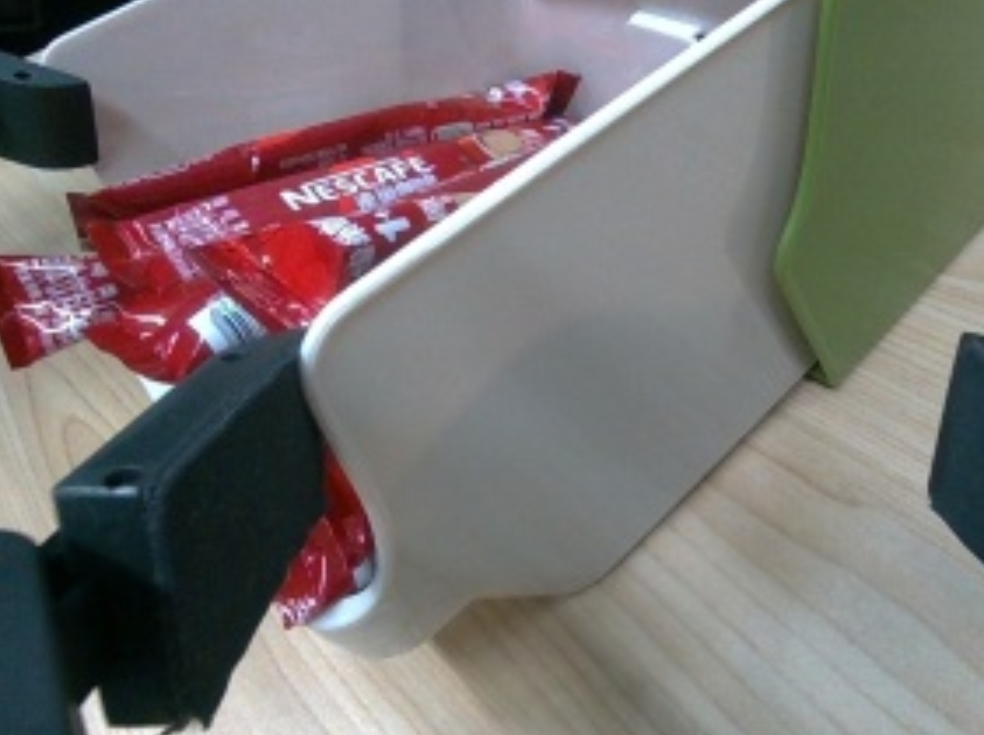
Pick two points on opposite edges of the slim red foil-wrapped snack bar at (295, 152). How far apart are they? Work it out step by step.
Real size ≈ 13.1 cm
Endpoints: (88, 202), (575, 86)
Apparent size = sqrt((575 - 88)^2 + (202 - 86)^2) = 501 px
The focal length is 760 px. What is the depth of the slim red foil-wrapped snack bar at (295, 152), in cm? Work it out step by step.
Depth = focal length * real size / apparent size = 760 * 13.1 / 501 = 19.9 cm
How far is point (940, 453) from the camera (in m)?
0.093
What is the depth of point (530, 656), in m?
0.171
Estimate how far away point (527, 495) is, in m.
0.136
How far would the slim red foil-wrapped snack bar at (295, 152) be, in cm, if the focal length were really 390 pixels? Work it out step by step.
Depth = focal length * real size / apparent size = 390 * 13.1 / 501 = 10.2 cm
